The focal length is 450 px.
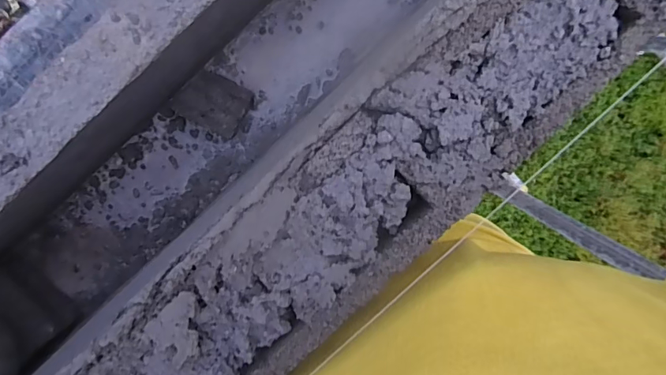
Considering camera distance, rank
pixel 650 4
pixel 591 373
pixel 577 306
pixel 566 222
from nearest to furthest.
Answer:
pixel 591 373 < pixel 577 306 < pixel 650 4 < pixel 566 222

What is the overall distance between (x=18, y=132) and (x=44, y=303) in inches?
20.84

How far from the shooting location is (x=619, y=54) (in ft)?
0.942

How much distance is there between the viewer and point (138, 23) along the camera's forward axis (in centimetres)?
62.2

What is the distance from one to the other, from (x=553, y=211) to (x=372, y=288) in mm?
1039

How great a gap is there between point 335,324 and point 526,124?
17.8cm

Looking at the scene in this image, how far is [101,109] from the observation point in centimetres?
64.4

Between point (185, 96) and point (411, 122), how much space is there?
0.723 metres

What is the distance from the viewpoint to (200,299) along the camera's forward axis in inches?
11.74

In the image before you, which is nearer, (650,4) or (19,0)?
(650,4)

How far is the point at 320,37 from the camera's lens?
94.4cm

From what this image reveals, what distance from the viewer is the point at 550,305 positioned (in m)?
0.261

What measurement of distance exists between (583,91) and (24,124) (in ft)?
2.280

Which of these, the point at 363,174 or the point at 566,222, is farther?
the point at 566,222

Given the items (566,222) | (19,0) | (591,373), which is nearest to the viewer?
(591,373)

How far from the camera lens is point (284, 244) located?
0.962ft

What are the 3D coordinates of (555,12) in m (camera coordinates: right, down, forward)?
(0.137, -0.109, 0.284)

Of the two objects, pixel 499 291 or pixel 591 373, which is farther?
pixel 499 291

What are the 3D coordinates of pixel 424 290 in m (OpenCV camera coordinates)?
(0.060, 0.068, 0.309)

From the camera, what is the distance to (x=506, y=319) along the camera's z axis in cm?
26.0

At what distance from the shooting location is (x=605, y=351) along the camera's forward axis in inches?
8.64

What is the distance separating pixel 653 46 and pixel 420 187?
150.6 centimetres

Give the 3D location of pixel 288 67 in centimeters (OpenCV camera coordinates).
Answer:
(-9.6, -25.6, 95.0)
